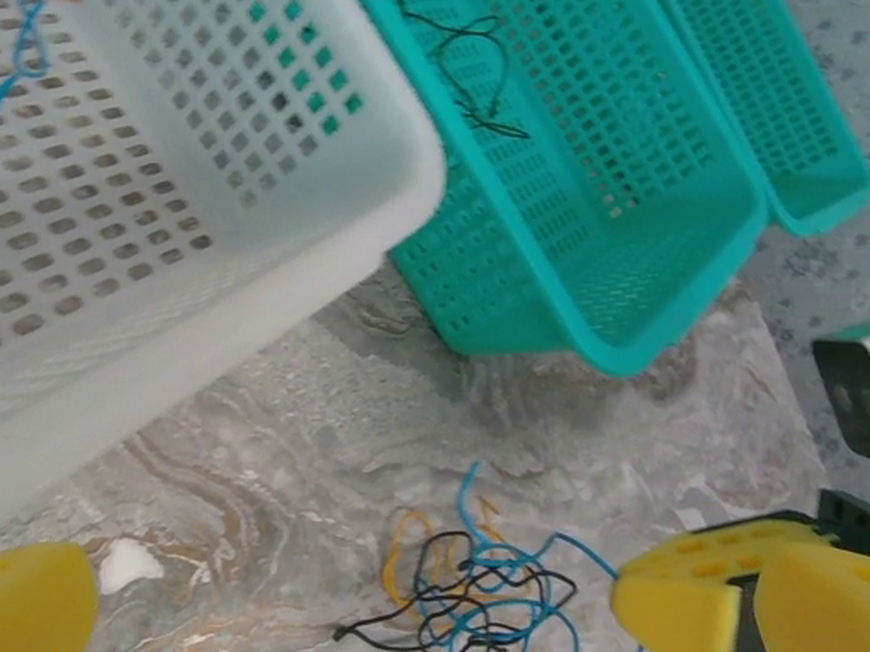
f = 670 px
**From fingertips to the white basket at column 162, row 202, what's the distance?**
23.9 centimeters

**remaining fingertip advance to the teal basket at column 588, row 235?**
39.3 centimeters

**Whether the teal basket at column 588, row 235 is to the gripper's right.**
yes

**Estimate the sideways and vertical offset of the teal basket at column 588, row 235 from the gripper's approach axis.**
right: 11.9 centimeters, down: 7.3 centimeters

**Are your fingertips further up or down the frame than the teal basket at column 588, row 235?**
down

